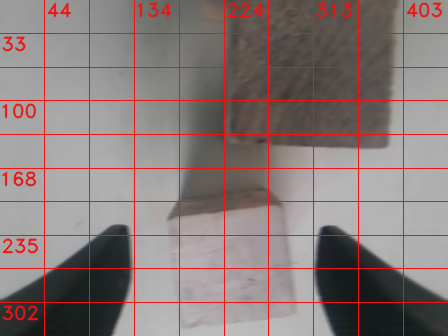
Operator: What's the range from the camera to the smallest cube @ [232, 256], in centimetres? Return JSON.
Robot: {"answer_cm": 10.5}
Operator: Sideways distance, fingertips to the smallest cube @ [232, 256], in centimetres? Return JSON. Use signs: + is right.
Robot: {"right_cm": 0.3}
